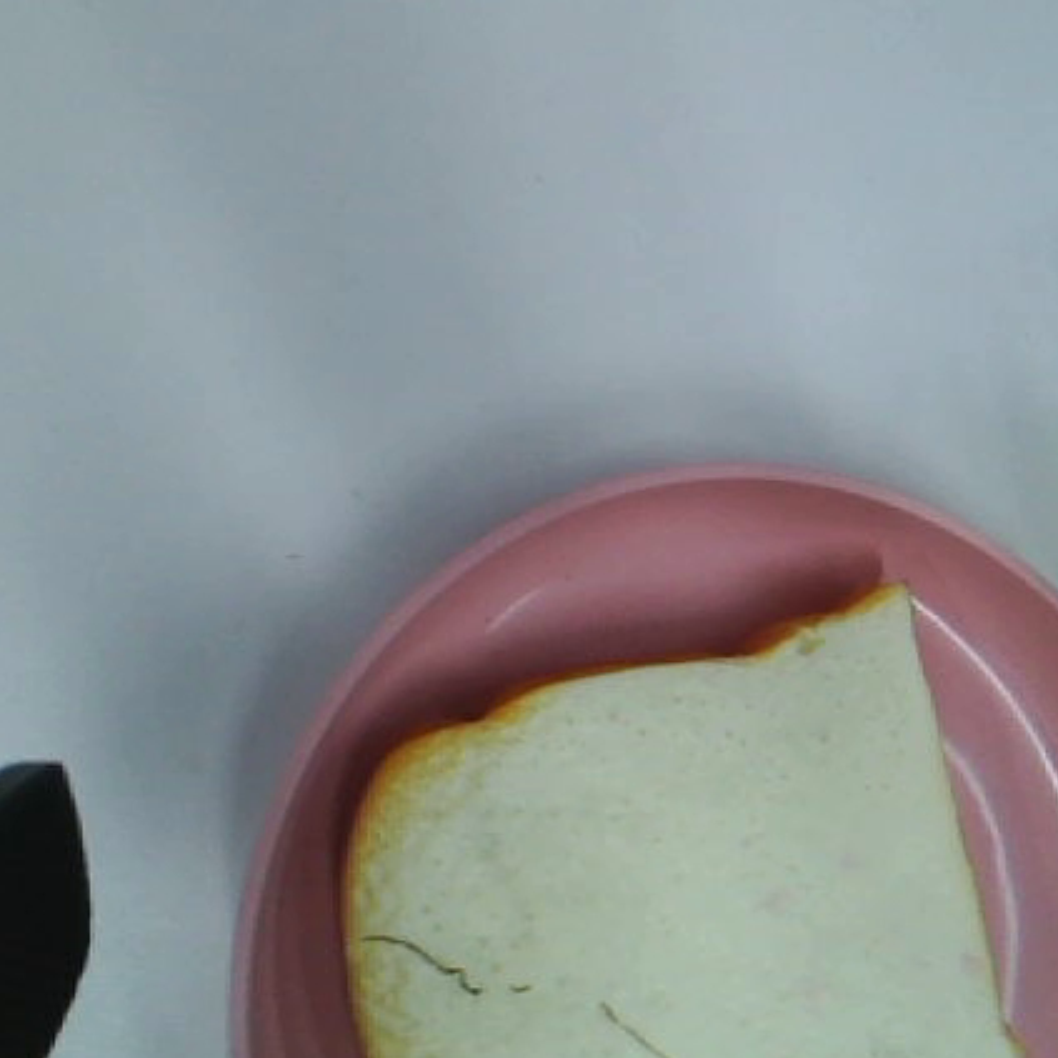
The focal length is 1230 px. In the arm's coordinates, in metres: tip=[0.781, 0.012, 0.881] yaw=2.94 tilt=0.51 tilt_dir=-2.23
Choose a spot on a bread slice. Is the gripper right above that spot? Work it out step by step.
Bread slice: at (666, 929)
Where the gripper would land: (408, 731)
Offset right in the picture ≈ 0.053 m
Offset up in the picture ≈ -0.039 m
Picture right, in the arm's axes = (cos(yaw), sin(yaw)) = (cos(2.94), sin(2.94)) = (-0.980, 0.200)
Picture up, in the arm's axes = (-sin(yaw), cos(yaw)) = (-0.200, -0.980)
Move = offset right × picture right + offset up × picture up = 0.053 × (-0.980, 0.200) + (-0.039) × (-0.200, -0.980) = (-0.044, 0.049) m
Target = tip + move = (0.781, 0.012) + (-0.044, 0.049) = (0.737, 0.061) m
Distance to move = √((-0.044)² + 0.049²) = 0.066 m
Lined up (within 0.02 m)? 0.066 ≥ 0.02, so no
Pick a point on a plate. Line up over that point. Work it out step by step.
Plate: at (671, 561)
Where the gripper would land: (408, 731)
Offset right in the picture ≈ 0.057 m
Offset up in the picture ≈ 0.036 m
Picture right, in the arm's axes = (cos(yaw), sin(yaw)) = (cos(2.94), sin(2.94)) = (-0.980, 0.200)
Picture up, in the arm's axes = (-sin(yaw), cos(yaw)) = (-0.200, -0.980)
Move = offset right × picture right + offset up × picture up = 0.057 × (-0.980, 0.200) + 0.036 × (-0.200, -0.980) = (-0.063, -0.024) m
Target = tip + move = (0.781, 0.012) + (-0.063, -0.024) = (0.718, -0.012) m
Distance to move = √((-0.063)² + (-0.024)²) = 0.067 m
Lined up before the move (within 0.02 m)? 0.067 ≥ 0.02, so no
